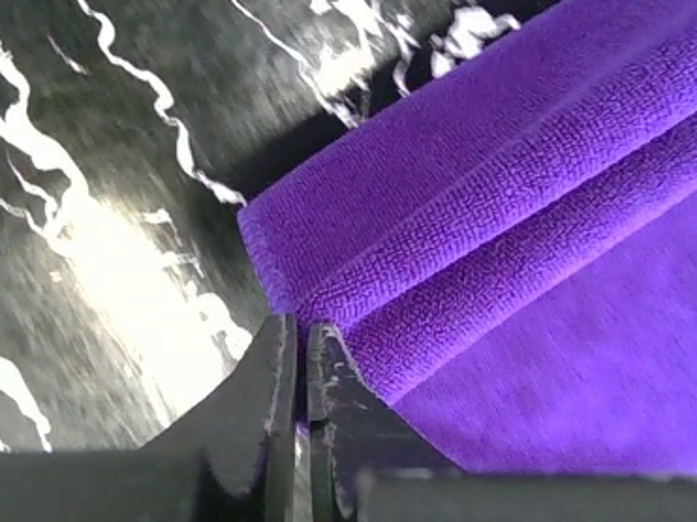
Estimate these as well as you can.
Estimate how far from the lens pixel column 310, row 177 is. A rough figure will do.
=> Maybe 0.18 metres.
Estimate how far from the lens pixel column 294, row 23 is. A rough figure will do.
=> Maybe 0.21 metres.
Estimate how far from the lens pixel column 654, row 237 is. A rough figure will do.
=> Maybe 0.25 metres.
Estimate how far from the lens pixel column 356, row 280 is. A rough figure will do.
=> Maybe 0.15 metres.
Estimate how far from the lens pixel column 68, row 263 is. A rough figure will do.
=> Maybe 0.22 metres.
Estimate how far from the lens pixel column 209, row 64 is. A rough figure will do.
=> Maybe 0.21 metres.
